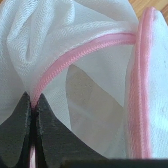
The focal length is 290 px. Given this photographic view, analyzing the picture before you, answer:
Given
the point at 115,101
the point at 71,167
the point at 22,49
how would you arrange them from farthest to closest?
1. the point at 115,101
2. the point at 22,49
3. the point at 71,167

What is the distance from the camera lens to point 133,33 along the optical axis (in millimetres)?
141

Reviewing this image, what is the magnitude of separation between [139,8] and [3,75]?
177 millimetres

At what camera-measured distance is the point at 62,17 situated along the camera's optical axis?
14.1 cm

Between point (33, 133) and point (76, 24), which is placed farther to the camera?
point (76, 24)

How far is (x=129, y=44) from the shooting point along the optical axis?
0.14 metres

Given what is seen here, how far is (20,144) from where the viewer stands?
8.3 cm

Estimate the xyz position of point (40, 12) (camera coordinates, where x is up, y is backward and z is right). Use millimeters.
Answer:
(35, -137, -21)

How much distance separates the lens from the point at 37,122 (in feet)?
0.34

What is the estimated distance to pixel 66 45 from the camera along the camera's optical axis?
0.13 meters

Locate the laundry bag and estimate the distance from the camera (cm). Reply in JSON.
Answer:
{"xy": [60, 23], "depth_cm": 14.0}

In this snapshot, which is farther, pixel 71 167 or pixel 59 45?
pixel 59 45

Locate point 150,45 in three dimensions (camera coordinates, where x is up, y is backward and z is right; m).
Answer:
(0.017, -0.134, 0.029)

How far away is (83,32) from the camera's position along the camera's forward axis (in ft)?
0.45

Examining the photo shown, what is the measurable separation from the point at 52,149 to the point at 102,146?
97mm

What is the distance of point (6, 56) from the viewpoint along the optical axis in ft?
0.43

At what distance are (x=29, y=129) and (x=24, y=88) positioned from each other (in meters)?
0.04

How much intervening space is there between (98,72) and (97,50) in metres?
0.01
